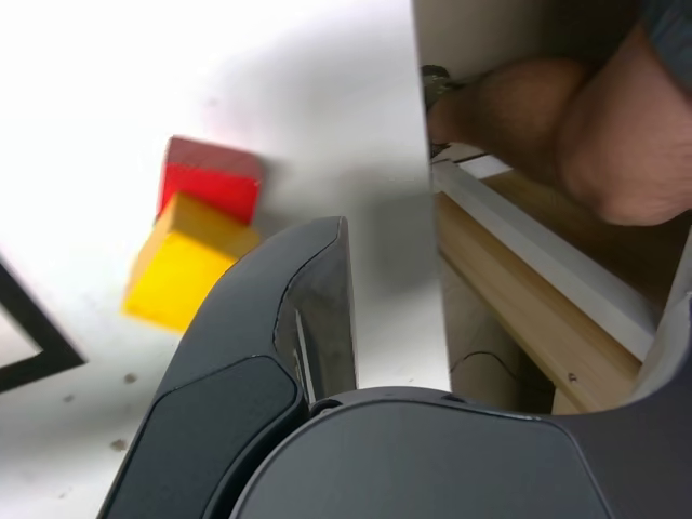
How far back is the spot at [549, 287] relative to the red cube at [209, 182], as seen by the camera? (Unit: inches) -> approximately 21.5 in
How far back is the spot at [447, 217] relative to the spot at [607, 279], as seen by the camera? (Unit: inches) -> approximately 14.0 in
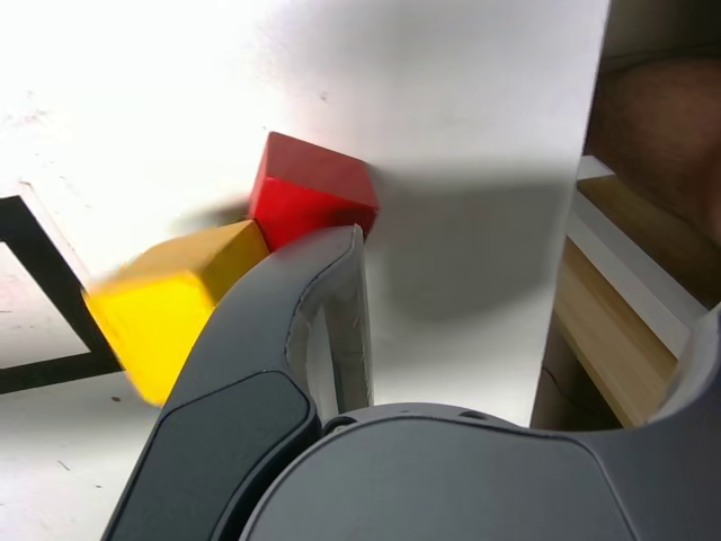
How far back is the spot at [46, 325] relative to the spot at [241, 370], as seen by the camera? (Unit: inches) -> approximately 5.4 in
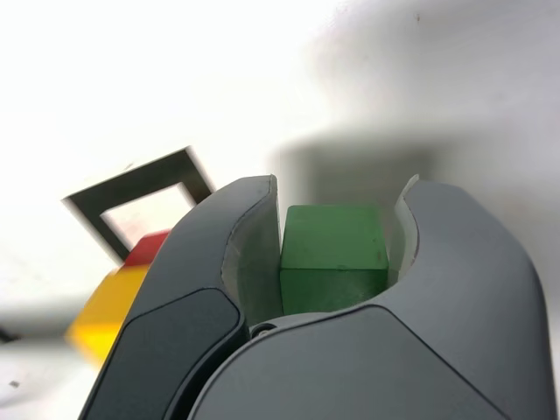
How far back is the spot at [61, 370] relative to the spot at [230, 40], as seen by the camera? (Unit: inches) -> approximately 7.5 in
